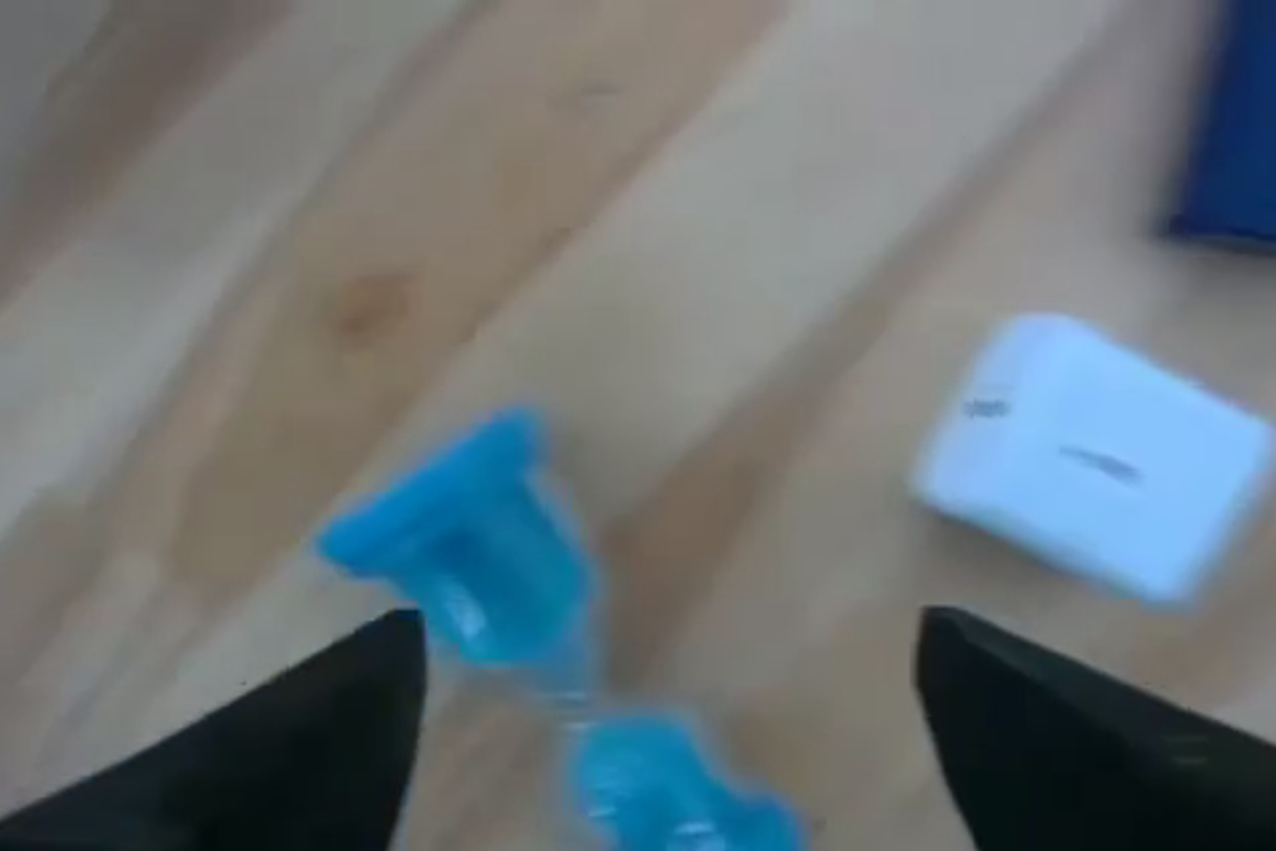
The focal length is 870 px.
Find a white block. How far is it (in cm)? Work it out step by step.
Location: (1090, 456)
Opposite edges: (1047, 559), (1151, 363)
Size in the image = sqrt((1151 - 1047)^2 + (559 - 363)^2) = 222 px
True size: about 3.8 cm
Distance = focal length * true size / size in the image = 870 * 3.8 / 222 = 14.9 cm
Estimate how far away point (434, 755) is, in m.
0.181
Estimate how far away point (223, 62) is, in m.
0.153
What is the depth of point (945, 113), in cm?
16.0
